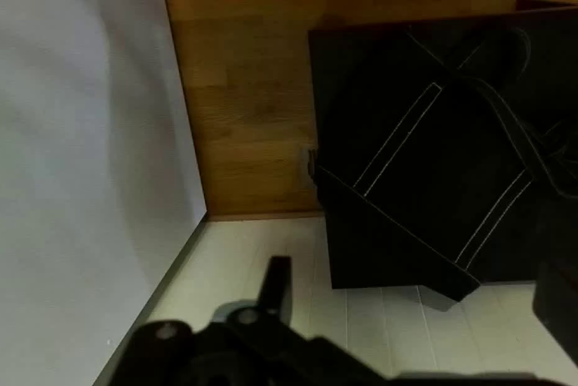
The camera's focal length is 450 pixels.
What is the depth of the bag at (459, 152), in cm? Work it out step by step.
Actual size ≈ 45.5 cm
Endpoints: (355, 69), (541, 218)
Apparent size = √((541 − 355)² + (218 − 69)²) = 238 px
Depth = focal length × actual size / apparent size = 450 × 45.5 / 238 = 86.0 cm
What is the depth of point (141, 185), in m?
1.028
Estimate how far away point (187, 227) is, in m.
1.311
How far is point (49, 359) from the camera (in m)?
0.717
